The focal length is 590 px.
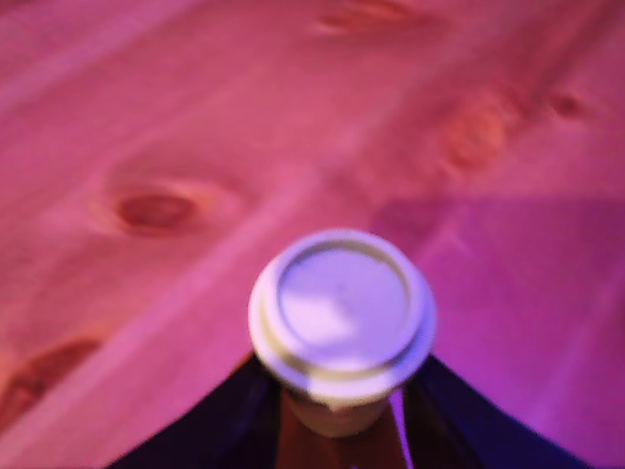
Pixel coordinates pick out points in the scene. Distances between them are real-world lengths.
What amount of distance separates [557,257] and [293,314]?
0.098m

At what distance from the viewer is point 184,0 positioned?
237 millimetres

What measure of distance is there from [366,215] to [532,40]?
11.8 centimetres

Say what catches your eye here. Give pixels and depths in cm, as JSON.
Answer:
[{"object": "tabletop", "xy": [156, 110], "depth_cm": 19.8}, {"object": "coffee capsule", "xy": [341, 309], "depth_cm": 11.0}]

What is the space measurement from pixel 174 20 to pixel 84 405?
6.05 inches

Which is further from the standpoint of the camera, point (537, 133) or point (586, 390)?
point (537, 133)

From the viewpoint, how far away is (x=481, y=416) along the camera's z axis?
0.309ft

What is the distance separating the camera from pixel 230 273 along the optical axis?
0.161 m

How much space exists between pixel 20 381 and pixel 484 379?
0.369 feet

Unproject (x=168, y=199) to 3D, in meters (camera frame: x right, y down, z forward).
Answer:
(-0.043, -0.010, 0.175)

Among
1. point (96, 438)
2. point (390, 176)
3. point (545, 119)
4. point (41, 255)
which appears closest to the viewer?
point (96, 438)

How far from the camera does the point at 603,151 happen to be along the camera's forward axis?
0.654ft

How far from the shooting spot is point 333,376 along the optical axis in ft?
0.340

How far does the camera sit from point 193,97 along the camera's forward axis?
20.3cm

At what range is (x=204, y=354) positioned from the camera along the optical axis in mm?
147

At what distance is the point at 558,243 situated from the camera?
175 mm

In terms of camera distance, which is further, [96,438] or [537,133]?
[537,133]

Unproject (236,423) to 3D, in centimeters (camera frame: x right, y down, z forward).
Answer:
(-1.2, 3.0, 9.5)
